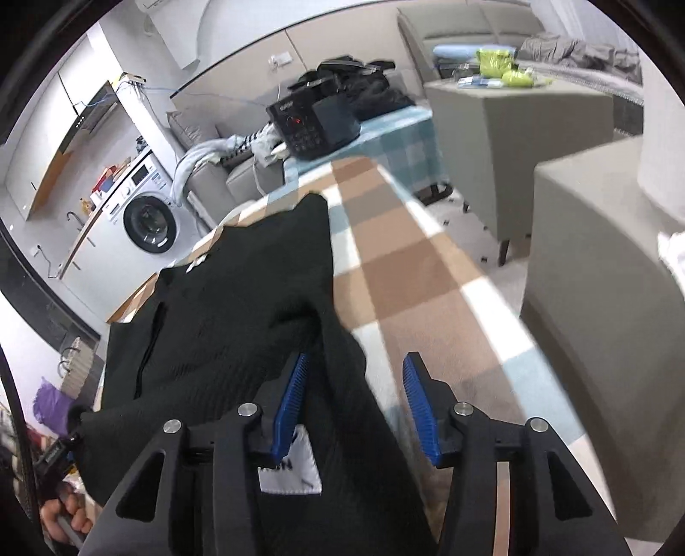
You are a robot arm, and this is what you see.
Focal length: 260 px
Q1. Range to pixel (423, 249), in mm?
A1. 228 mm

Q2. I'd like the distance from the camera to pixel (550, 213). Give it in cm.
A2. 16.9 cm

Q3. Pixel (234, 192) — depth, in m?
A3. 1.356 m

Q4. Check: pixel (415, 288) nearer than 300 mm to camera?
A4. yes

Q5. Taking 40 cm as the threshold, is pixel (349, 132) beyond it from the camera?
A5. yes

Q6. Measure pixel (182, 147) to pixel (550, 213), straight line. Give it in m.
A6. 2.041 m

